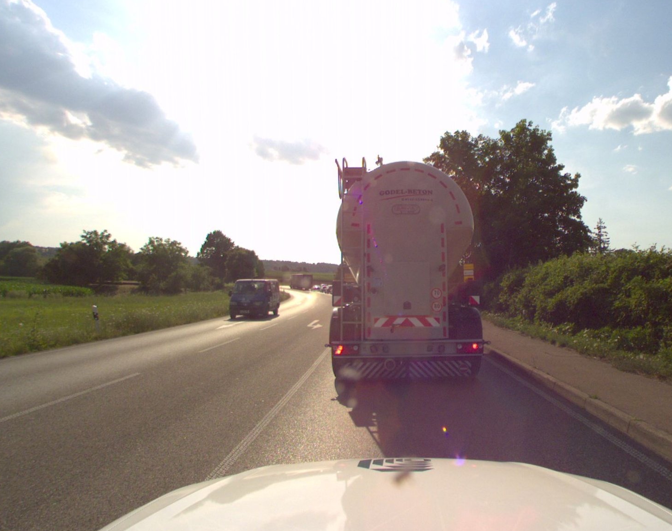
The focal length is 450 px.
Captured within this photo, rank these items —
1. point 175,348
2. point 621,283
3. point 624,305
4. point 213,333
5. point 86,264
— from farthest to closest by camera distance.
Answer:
point 86,264
point 213,333
point 175,348
point 621,283
point 624,305

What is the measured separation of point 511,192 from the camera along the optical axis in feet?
86.8

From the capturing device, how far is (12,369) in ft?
31.8

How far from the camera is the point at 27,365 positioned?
9.98 meters

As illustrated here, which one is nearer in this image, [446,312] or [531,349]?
[446,312]

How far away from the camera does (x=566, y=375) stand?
6.74 m

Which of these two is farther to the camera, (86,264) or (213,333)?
(86,264)

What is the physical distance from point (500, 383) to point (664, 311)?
3.99m

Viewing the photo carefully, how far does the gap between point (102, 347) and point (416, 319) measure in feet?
32.2

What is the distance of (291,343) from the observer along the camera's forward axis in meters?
13.1

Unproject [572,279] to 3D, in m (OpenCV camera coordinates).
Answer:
(7.37, 0.42, 13.14)

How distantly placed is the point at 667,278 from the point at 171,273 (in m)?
79.6

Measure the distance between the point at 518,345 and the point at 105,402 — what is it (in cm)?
881

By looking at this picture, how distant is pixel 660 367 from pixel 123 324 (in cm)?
1697

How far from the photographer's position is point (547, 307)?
12.7 meters

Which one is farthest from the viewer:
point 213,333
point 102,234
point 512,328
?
point 102,234

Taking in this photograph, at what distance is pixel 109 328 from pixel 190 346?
4.76 m

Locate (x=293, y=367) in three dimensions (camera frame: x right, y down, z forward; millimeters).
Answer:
(-789, 2017, 9012)

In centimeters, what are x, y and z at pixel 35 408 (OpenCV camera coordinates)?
(-398, 191, 646)

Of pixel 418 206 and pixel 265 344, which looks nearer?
pixel 418 206

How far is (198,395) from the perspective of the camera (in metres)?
6.86

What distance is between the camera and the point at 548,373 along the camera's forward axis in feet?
22.8

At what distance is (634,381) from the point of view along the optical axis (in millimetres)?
6105
